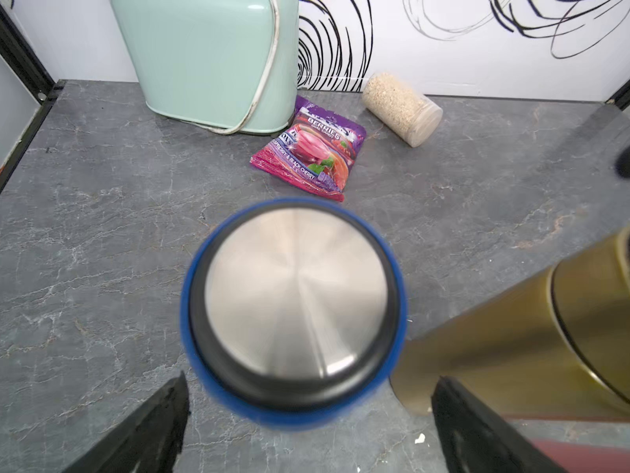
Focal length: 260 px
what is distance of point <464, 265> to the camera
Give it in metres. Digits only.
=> 0.352
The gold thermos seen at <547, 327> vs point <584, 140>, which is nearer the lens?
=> gold thermos seen at <547, 327>
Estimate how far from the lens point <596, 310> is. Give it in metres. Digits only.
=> 0.096
